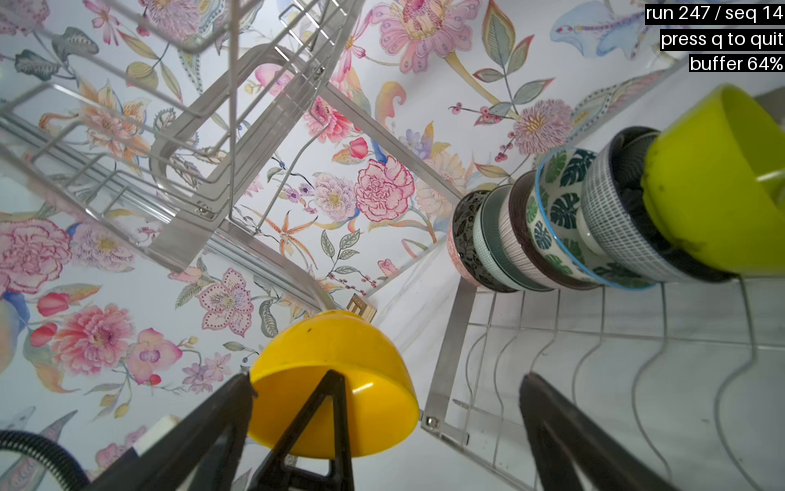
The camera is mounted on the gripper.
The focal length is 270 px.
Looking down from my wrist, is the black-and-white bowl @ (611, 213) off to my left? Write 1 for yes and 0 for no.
0
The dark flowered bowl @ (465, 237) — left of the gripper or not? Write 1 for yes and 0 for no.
0
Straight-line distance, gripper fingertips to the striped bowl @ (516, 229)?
20 cm.
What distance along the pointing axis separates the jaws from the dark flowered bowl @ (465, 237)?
21 cm.
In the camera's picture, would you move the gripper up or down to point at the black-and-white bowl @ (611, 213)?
Up.
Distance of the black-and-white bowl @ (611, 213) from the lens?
18 cm.
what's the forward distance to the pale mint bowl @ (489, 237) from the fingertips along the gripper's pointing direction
18 cm.
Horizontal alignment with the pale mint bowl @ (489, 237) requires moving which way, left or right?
Right.
